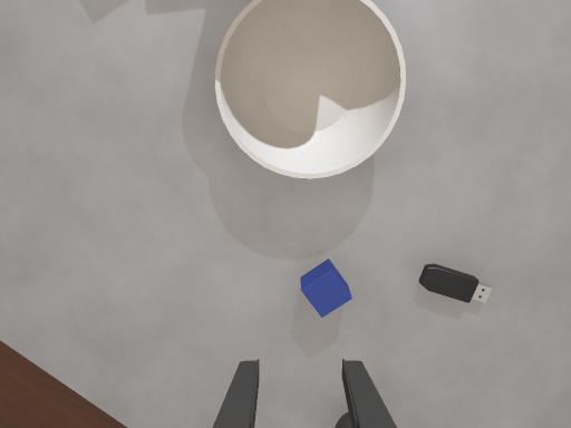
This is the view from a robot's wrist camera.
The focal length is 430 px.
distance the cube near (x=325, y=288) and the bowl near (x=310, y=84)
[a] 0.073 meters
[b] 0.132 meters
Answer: [b]
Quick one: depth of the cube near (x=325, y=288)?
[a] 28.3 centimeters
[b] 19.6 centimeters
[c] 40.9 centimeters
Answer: [a]
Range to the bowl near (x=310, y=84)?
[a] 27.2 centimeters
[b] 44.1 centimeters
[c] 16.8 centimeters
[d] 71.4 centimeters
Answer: [a]
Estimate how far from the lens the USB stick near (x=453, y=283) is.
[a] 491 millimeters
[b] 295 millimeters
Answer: [b]
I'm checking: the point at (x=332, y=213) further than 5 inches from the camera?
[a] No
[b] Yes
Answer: [b]
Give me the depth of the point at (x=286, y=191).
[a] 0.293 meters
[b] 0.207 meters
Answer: [a]
